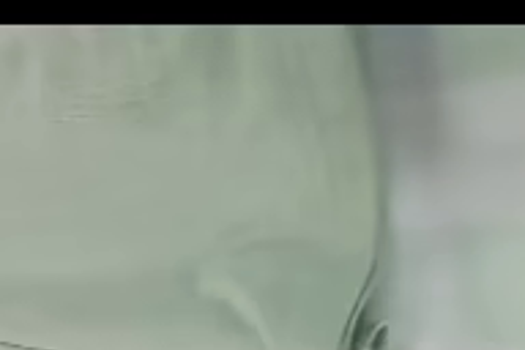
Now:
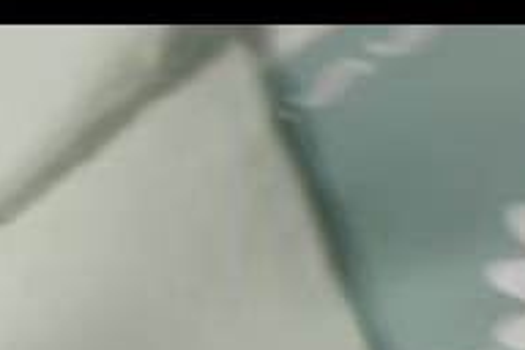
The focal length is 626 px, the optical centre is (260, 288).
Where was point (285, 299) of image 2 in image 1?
out of view
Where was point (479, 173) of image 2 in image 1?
out of view
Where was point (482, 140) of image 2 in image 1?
out of view
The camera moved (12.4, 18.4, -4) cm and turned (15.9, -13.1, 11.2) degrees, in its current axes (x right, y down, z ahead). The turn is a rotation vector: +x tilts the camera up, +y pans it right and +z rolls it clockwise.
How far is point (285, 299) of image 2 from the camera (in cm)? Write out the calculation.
Match in image 1: out of view, so can't triangulate
Estimated depth ≈ 27.1 cm
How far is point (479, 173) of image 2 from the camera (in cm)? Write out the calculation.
Match in image 1: out of view, so can't triangulate
Estimated depth ≈ 20.4 cm
